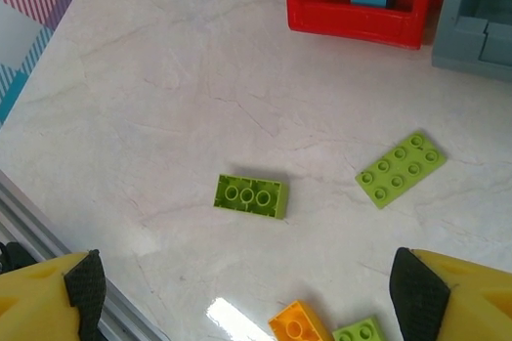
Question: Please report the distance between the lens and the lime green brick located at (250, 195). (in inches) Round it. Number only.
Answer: 14

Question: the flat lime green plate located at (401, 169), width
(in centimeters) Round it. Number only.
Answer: 3

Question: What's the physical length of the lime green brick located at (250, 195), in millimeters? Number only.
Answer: 69

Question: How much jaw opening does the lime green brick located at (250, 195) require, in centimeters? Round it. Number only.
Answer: 3

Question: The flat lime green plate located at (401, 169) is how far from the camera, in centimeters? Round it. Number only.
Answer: 30

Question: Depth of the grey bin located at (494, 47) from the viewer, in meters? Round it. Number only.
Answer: 0.26

